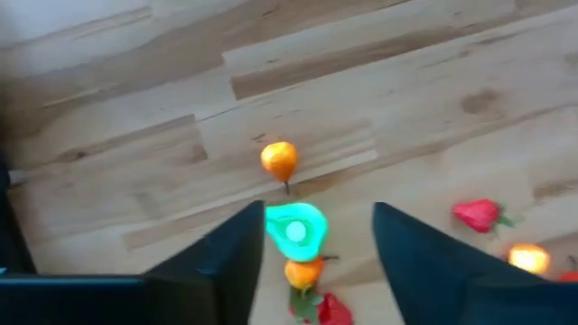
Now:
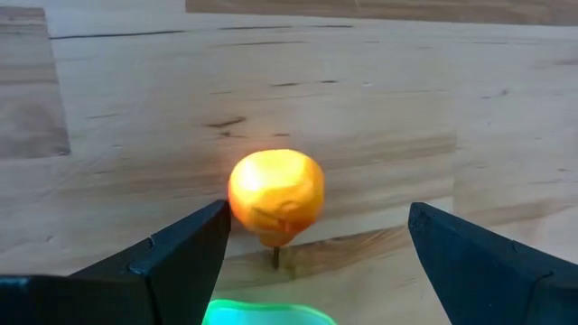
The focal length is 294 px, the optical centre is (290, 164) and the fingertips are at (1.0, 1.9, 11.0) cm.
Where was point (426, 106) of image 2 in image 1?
[346, 109]
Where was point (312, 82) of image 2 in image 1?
[289, 113]
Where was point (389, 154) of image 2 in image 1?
[333, 135]
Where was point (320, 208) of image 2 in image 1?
[304, 164]
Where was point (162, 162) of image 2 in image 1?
[239, 156]
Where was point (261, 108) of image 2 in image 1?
[271, 128]
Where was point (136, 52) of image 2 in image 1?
[224, 119]
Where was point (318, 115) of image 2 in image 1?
[294, 125]
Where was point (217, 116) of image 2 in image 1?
[255, 135]
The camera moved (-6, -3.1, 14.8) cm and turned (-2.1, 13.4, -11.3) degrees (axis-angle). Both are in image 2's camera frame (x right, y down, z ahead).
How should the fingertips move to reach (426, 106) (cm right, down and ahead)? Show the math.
Same point in image 1: (346, 109)
Lens distortion: small
With the camera's turn undone = (346, 109) rotated by (2.1, -13.4, 11.3) degrees = (288, 104)
Disparity in x = 288 - 426 = -138 px
Pixels from centre = 288 - 290 = -2 px
Depth = (focal length · move right - pixels from centre · move ahead) / disparity = (294 · (-6) - (-2) · 14.8) / (-138) = (-1764 - (-29.6)) / (-138) = -1734.4 / (-138) = 12.6 cm
Right of the camera = (x - centre x) · depth / focal length = (426 - 290) · 12.6 / 294 = 5.8 cm
Down from the camera = (y - centre y) · depth / focal length = (106 - 164) · 12.6 / 294 = -2.5 cm
Offset = (right, down, depth) - fingertips = (5.8, -2.5, 12.6) - (1.0, 1.9, 11.0) = (4.8, -4.4, 1.6) cm
Would the fingertips close on that exact spot? no
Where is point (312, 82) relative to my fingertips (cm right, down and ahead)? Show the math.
Same point in image 1: (289, 113)
Lens distortion: small
With the camera's turn undone = (289, 113) rotated by (2.1, -13.4, 11.3) degrees = (231, 94)
Disparity in x = 231 - 312 = -81 px
Pixels from centre = 231 - 290 = -59 px
Depth = (focal length · move right - pixels from centre · move ahead) / disparity = (294 · (-6) - (-59) · 14.8) / (-81) = (-1764 - (-873.2)) / (-81) = -890.8 / (-81) = 11.0 cm
Right of the camera = (x - centre x) · depth / focal length = (312 - 290) · 11.0 / 294 = 0.8 cm
Down from the camera = (y - centre y) · depth / focal length = (82 - 164) · 11.0 / 294 = -3.1 cm
Offset = (right, down, depth) - fingertips = (0.8, -3.1, 11.0) - (1.0, 1.9, 11.0) = (-0.2, -5.0, 0.0) cm
Would the fingertips close on that exact spot? no
